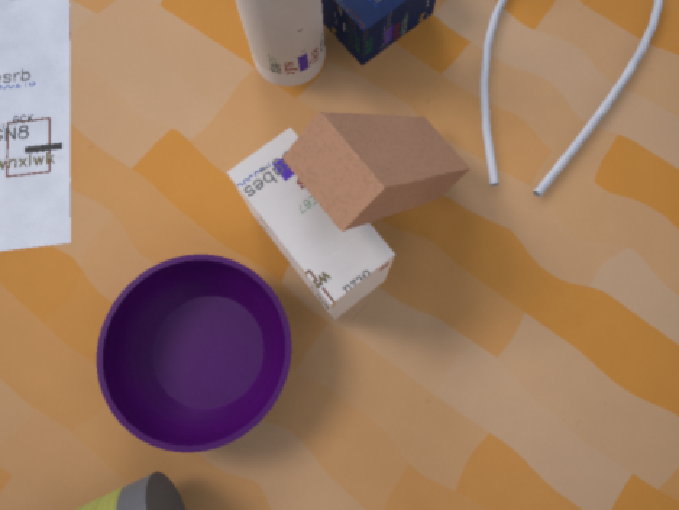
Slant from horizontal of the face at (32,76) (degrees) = 0
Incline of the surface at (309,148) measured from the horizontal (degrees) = 38
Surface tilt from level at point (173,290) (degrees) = 52
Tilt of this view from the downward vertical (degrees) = 12
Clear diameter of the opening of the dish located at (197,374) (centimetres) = 9.8
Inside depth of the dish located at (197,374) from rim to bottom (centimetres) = 2.9
